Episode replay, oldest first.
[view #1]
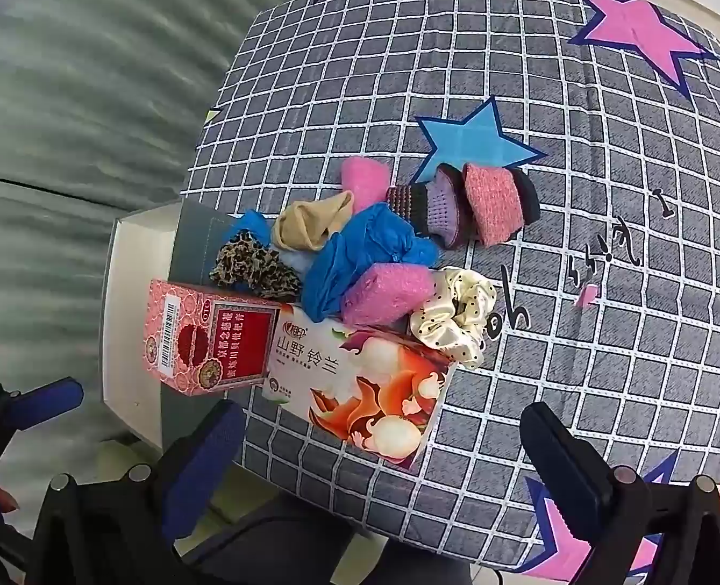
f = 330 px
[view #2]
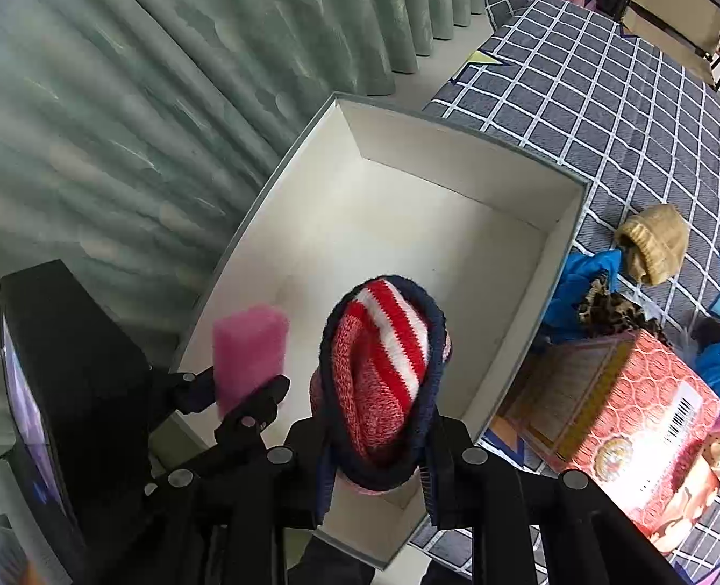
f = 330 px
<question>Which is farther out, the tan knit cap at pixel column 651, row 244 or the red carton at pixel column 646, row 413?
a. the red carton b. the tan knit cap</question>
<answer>b.</answer>
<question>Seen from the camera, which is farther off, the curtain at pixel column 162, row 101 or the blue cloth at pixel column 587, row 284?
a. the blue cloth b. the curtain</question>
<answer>b.</answer>
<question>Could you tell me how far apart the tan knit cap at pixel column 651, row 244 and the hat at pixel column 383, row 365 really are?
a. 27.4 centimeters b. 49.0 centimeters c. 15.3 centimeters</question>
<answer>a.</answer>
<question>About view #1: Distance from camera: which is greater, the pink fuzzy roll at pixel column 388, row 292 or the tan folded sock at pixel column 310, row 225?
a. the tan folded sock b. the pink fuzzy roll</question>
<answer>a.</answer>
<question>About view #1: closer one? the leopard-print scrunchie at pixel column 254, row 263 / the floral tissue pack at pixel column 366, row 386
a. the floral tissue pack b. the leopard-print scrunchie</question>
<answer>a.</answer>
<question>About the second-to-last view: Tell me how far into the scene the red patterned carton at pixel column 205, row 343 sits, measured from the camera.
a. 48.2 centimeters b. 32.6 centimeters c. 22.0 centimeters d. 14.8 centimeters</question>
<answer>c.</answer>
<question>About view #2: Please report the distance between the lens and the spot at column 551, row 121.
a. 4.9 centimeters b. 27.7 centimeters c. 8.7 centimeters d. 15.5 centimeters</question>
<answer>b.</answer>
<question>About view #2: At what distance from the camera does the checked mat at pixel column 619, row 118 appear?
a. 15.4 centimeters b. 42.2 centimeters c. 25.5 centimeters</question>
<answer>c.</answer>
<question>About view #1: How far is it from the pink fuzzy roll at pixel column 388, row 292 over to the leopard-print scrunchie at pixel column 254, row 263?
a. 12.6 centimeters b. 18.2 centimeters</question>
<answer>a.</answer>
